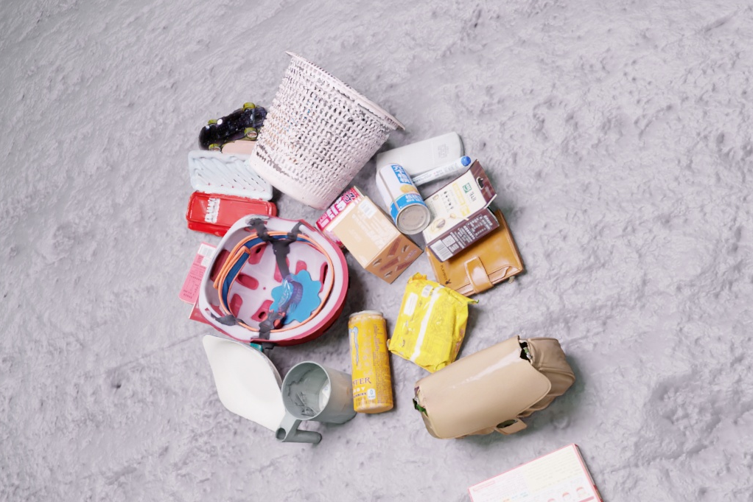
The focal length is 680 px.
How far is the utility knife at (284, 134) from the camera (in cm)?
120.1
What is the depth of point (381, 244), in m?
1.01
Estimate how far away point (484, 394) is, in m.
0.82
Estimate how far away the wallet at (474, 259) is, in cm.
100.7
